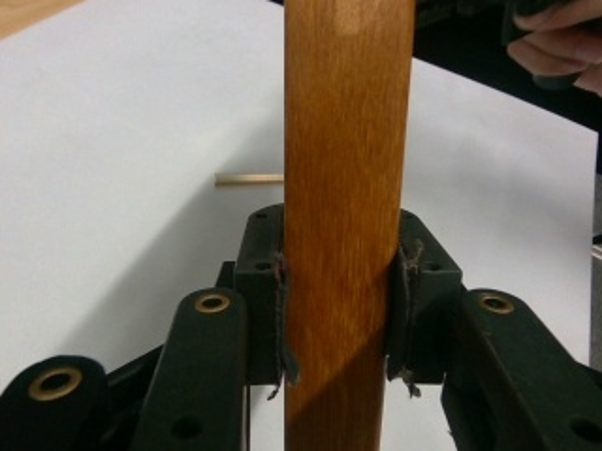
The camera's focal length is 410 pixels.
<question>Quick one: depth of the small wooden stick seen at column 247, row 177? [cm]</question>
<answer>29.3</answer>
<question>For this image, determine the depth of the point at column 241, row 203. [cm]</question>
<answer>27.9</answer>
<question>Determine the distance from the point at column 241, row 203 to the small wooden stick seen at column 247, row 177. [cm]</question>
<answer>2.5</answer>
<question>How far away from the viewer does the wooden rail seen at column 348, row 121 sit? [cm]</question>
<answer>8.0</answer>
